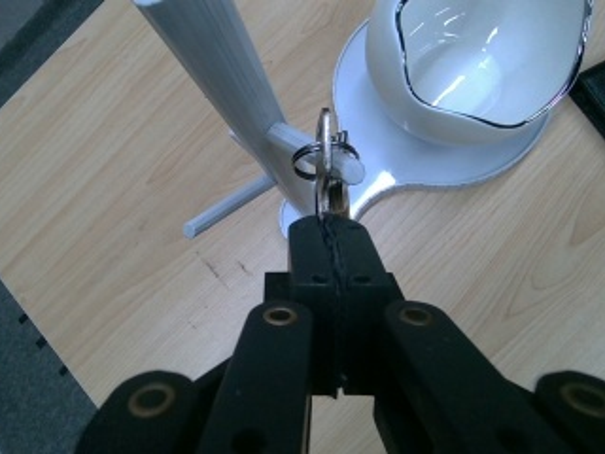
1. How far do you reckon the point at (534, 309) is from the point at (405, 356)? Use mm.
284 millimeters
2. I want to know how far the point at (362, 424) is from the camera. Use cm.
30.1 centimeters
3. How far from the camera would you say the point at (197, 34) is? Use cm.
9.5 centimeters
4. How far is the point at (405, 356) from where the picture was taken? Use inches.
2.5 inches
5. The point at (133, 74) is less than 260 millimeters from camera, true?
no
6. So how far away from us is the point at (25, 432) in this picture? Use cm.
95.2 centimeters
